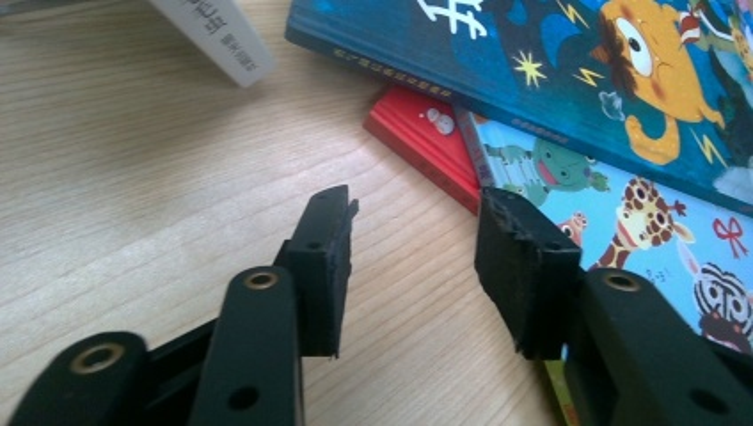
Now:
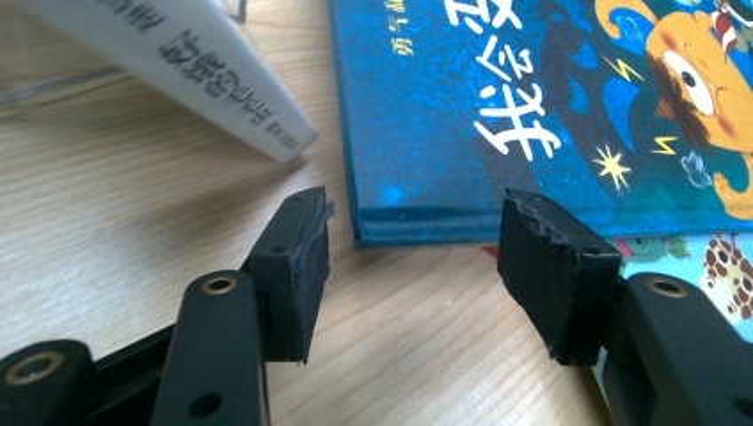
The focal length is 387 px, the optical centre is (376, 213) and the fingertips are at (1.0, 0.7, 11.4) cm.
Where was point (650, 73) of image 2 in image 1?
[597, 26]
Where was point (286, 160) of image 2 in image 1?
[248, 85]
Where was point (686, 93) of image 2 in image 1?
[627, 52]
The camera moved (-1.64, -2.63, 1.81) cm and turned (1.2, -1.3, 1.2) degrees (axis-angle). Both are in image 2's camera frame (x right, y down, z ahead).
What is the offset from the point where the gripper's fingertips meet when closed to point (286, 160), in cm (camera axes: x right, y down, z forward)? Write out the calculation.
Same point in image 1: (248, 85)
Lens distortion: small
Corrected for the turn = (248, 85) rotated by (-1.2, 1.3, -1.2) degrees = (256, 97)
Disparity in y = 97 - 160 = -63 px
Pixels from centre = 97 - 213 = -116 px
Depth = (focal length · move down - pixels from centre · move ahead) / disparity = (387 · (-2.63) - (-116) · 1.81) / (-63) = (-1017.81 - (-209.96)) / (-63) = -807.85 / (-63) = 12.8 cm
Right of the camera = (x - centre x) · depth / focal length = (286 - 376) · 12.8 / 387 = -3.0 cm
Down from the camera = (y - centre y) · depth / focal length = (160 - 213) · 12.8 / 387 = -1.8 cm
From the fingertips = (right, down, depth) - fingertips = (-3.0, -1.8, 12.8) - (1.0, 0.7, 11.4) = (-4.0, -2.5, 1.4) cm
Between the fingers? no
